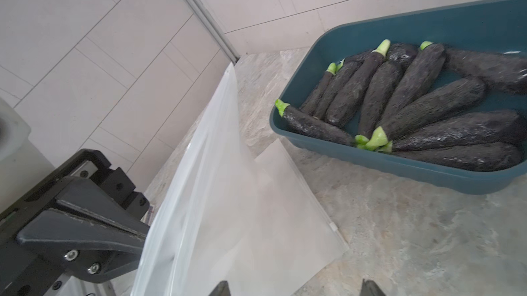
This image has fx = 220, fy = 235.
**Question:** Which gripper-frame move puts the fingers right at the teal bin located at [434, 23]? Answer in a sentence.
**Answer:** For the tool tip to get to the teal bin located at [434, 23], move it 21.0 cm to the right, 11.2 cm up and 33.1 cm forward.

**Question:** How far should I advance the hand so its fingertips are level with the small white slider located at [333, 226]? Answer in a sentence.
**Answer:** The small white slider located at [333, 226] lies ahead of the gripper tips, along the gripper axis, by 18.6 cm.

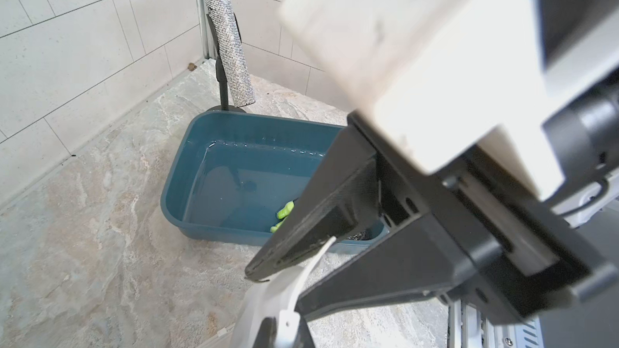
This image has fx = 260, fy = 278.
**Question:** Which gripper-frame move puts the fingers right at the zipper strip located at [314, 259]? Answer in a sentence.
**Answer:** For the tool tip to get to the zipper strip located at [314, 259], move it 1.2 cm to the right, 0.7 cm up and 2.4 cm forward.

